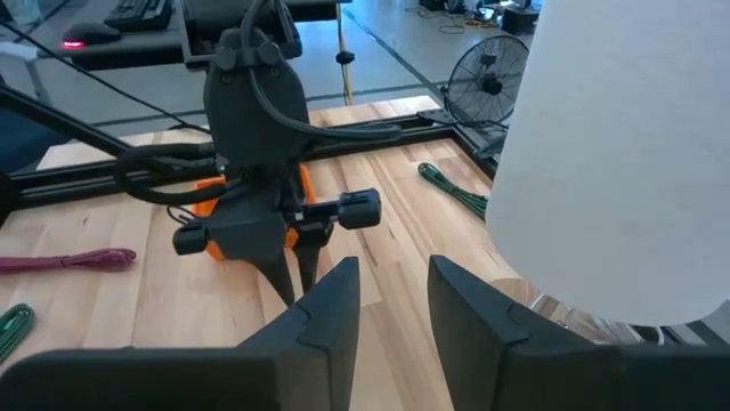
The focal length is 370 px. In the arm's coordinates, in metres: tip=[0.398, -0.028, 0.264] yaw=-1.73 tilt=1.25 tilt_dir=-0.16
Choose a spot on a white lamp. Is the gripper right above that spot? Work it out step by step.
White lamp: at (609, 207)
Where the gripper would land: below the picture
Gap right in the picture ~ 0.113 m
Gap up in the picture ~ 0.071 m
Picture right, in the arm's axes = (cos(yaw), sin(yaw)) = (cos(-1.73), sin(-1.73)) = (-0.159, -0.987)
Picture up, in the arm's axes = (-sin(yaw), cos(yaw)) = (0.987, -0.159)
Move = gap right * picture right + gap up * picture up = 0.113 * (-0.159, -0.987) + 0.071 * (0.987, -0.159) = (0.052, -0.123) m
New position = tip + move = (0.398, -0.028) + (0.052, -0.123) = (0.450, -0.151) m
Distance to move = sqrt(0.052**2 + (-0.123)**2) = 0.134 m
Lined up (within 0.02 m)? 0.134 >= 0.02, so no
